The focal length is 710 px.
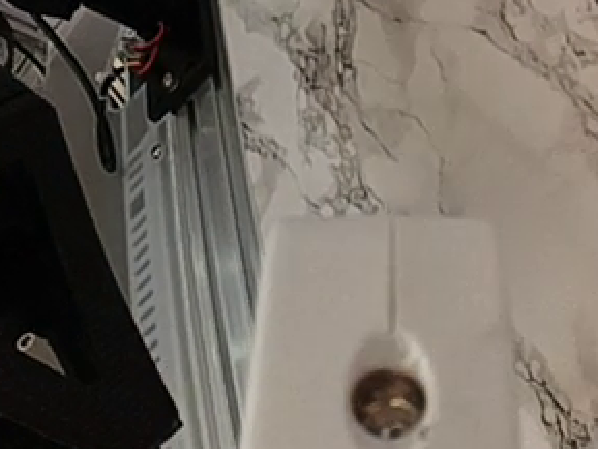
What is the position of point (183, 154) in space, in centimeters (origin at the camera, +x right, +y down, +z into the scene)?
(-7.2, -4.3, 43.9)

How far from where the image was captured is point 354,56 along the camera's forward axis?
1.105ft

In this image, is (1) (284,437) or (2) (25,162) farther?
(2) (25,162)

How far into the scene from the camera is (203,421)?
35.6 centimetres

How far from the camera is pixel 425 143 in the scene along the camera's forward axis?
0.288m

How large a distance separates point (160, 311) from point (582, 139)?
10.45 inches

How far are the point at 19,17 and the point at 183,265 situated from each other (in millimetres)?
478

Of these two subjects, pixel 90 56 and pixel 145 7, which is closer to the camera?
pixel 145 7

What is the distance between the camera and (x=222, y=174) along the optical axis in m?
0.398

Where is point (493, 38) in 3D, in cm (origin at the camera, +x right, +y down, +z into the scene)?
(7.8, -7.4, 27.1)

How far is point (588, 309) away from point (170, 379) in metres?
0.243

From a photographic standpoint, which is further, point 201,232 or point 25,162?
point 201,232

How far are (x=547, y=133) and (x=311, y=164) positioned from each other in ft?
0.421

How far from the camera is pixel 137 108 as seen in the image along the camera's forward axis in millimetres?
506

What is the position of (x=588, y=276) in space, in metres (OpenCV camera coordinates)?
(0.093, 0.019, 0.218)

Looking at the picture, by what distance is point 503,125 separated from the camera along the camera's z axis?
10.18 inches

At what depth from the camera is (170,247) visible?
1.377 ft

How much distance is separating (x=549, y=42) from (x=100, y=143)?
0.376 meters

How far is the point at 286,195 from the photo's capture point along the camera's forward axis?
0.349 metres

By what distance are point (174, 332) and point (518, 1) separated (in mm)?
251

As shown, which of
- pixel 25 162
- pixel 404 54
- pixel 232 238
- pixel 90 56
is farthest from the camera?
pixel 90 56

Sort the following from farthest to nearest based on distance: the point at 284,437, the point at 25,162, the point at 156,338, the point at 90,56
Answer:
the point at 90,56
the point at 156,338
the point at 25,162
the point at 284,437

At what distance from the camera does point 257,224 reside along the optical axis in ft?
1.182
